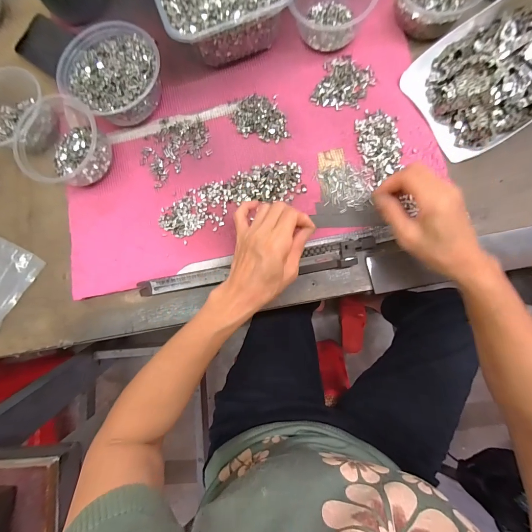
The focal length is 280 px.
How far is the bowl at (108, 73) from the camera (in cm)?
39.5
